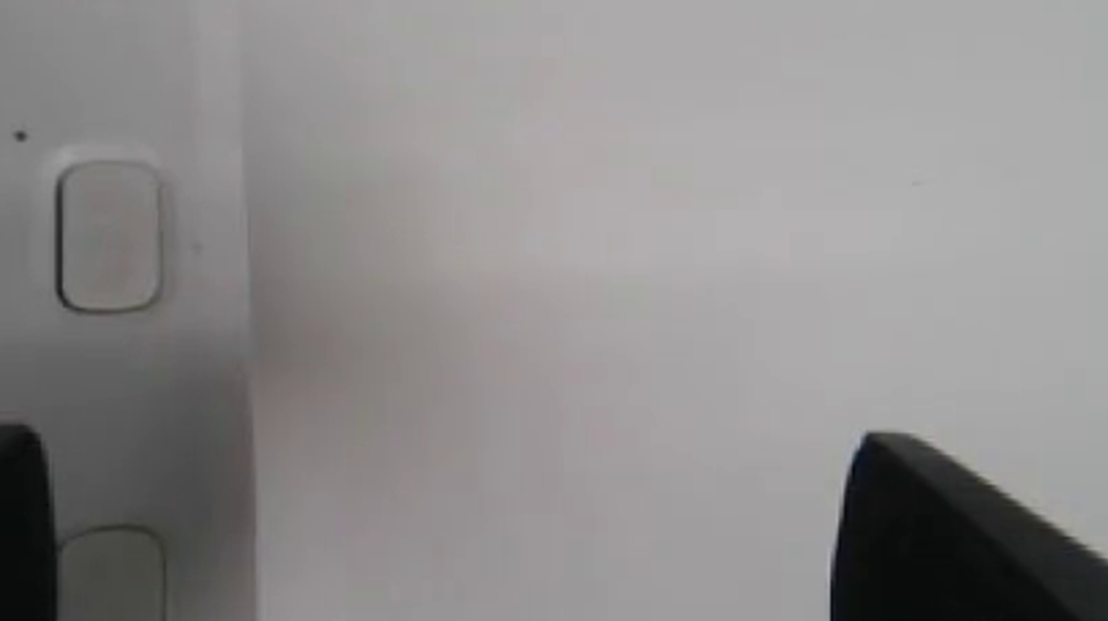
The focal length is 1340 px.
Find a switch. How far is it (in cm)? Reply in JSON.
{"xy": [110, 200], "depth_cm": 15.5}
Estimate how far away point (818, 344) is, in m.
0.195
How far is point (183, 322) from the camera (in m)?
0.153
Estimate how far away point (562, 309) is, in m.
0.189
